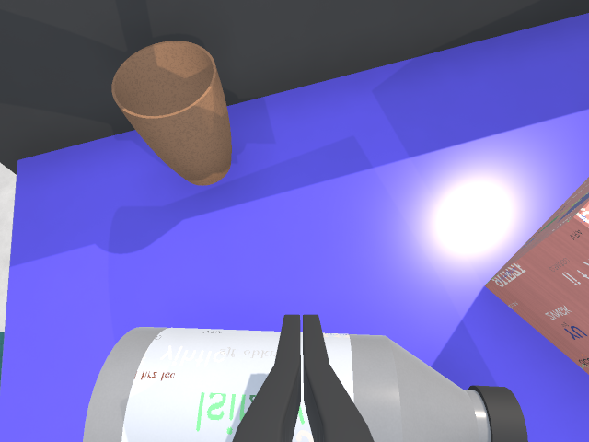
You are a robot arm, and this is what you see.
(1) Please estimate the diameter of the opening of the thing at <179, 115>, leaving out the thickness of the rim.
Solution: Approximately 5.4 centimeters.
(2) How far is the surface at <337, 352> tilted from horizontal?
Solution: Approximately 43°.
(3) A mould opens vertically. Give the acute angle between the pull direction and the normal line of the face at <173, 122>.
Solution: Approximately 89°.
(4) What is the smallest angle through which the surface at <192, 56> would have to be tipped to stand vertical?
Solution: Approximately 1°.
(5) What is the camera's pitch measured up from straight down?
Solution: Approximately 27°.
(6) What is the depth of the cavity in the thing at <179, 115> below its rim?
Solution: Approximately 7.2 centimeters.
